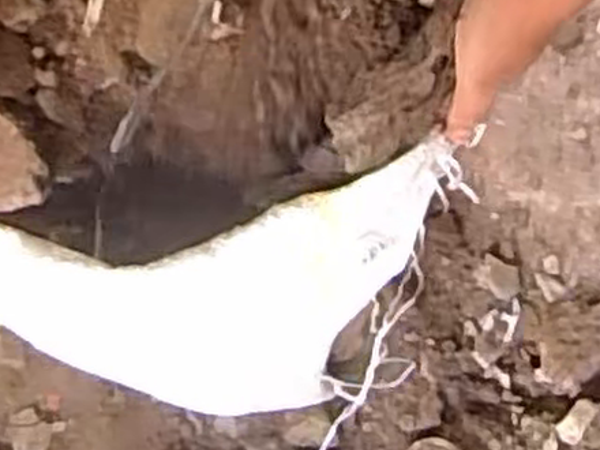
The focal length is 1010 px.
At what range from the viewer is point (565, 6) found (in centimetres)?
48.7

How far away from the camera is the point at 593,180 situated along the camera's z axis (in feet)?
3.67

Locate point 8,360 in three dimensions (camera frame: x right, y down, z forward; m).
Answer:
(-0.294, 0.137, 1.012)

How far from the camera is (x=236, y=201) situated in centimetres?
64.5

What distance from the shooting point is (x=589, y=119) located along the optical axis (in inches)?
45.46

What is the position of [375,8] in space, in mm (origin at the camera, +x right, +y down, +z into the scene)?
(41, -117, 563)

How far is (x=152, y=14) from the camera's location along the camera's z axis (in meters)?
0.52

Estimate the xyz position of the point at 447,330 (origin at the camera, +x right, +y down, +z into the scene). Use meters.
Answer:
(0.153, 0.110, 1.046)

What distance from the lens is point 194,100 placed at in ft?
1.95

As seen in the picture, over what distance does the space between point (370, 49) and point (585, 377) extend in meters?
0.55

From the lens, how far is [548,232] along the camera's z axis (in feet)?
3.57

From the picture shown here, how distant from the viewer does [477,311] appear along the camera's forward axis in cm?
105.1

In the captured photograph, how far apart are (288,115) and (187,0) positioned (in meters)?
0.10

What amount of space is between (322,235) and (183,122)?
0.366 ft

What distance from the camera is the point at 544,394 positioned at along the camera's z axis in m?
1.00

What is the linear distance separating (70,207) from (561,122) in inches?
26.66

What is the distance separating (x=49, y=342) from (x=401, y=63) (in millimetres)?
333
